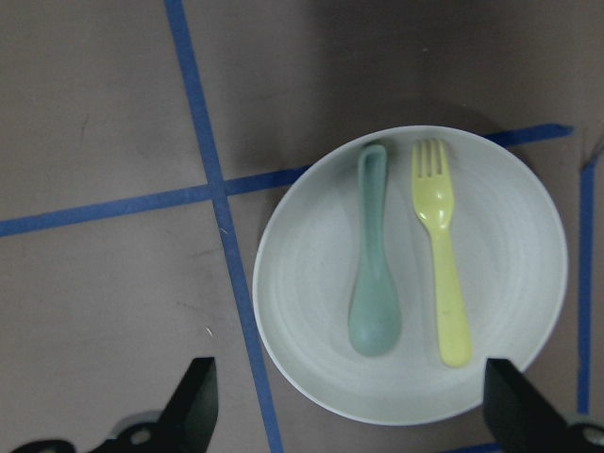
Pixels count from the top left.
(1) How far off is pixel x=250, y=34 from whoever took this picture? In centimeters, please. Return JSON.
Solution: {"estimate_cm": 22.9}
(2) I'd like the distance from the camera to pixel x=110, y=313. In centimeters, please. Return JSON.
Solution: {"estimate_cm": 26.9}
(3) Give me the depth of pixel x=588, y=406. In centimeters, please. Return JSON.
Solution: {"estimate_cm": 30.2}
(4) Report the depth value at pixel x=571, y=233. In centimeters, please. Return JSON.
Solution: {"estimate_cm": 26.9}
